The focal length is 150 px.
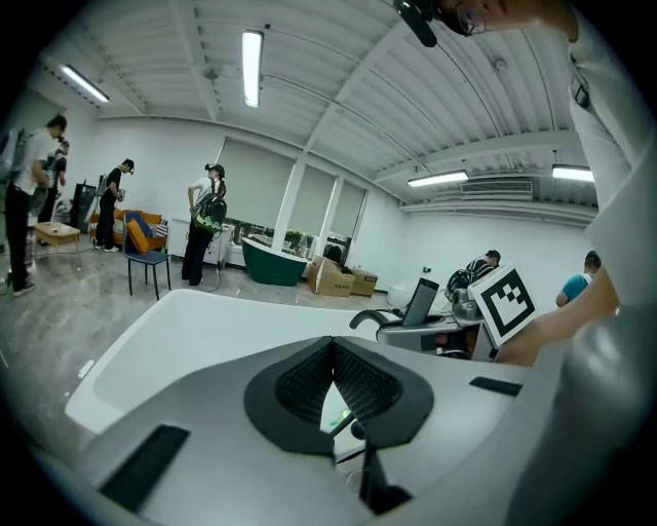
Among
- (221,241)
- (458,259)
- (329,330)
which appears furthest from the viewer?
(458,259)

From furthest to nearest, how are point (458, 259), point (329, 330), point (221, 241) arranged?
point (458, 259)
point (221, 241)
point (329, 330)

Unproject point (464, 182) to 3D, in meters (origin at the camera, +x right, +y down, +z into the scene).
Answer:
(2.356, -1.410, 2.018)

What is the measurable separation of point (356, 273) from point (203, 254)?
2.660 meters

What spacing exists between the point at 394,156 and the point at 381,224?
173.6cm

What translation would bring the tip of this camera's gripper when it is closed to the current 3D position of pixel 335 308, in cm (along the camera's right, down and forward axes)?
(7.8, 66.6, 225.7)

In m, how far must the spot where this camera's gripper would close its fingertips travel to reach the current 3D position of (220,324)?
0.780

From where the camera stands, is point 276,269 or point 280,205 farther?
point 280,205

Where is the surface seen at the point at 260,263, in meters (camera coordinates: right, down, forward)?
(-1.091, 0.010, 2.314)

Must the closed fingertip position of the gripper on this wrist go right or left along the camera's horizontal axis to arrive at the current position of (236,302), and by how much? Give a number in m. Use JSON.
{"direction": "left", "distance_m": 0.467}

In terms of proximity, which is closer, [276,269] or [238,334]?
[238,334]

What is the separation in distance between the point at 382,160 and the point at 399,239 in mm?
2232

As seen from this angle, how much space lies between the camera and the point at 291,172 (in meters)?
2.869

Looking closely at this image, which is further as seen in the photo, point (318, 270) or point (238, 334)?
point (318, 270)

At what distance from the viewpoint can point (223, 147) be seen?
86.78 inches

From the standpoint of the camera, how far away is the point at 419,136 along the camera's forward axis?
165.4 centimetres

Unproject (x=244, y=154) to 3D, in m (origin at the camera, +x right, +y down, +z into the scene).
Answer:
(-1.640, -2.097, 2.419)

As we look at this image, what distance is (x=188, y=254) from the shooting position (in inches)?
63.14

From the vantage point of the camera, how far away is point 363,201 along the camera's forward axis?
140.11 inches

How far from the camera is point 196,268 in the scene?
1.592 meters

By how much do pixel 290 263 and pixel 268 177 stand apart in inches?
71.32

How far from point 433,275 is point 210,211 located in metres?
4.131

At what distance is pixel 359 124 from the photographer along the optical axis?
71.71 inches

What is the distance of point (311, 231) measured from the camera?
331.7 centimetres

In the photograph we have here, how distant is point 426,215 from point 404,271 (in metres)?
1.583

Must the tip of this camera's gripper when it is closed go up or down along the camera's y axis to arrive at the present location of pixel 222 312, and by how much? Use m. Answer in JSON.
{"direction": "down", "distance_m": 0.185}

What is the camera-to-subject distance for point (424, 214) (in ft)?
11.741
